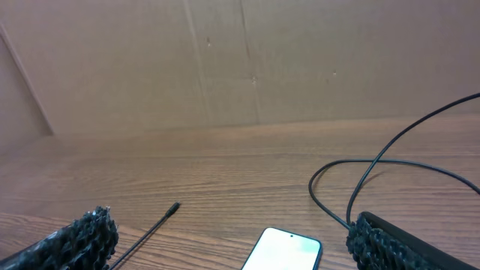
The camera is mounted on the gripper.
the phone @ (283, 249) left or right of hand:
Right.
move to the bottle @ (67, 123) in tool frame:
No bottle visible.
